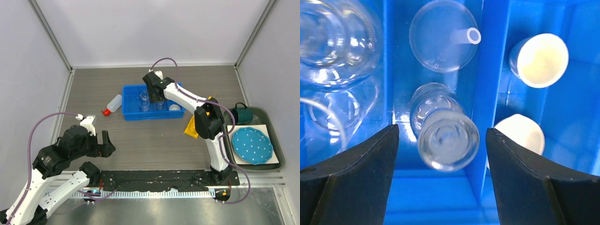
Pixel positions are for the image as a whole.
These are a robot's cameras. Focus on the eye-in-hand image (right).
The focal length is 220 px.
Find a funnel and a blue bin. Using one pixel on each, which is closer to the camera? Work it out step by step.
Funnel: at (443, 34), depth ≈ 20.0 cm
Blue bin: at (495, 84), depth ≈ 16.6 cm
Depths: 16.6 < 20.0
Answer: blue bin
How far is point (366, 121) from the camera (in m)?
0.215
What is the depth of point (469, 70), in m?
0.213
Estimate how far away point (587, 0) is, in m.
0.178
